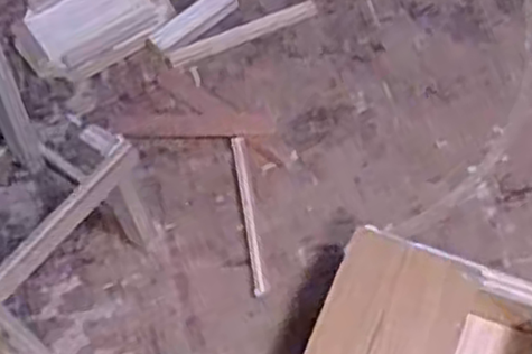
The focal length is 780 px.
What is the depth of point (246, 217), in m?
0.520
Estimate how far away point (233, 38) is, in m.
0.584
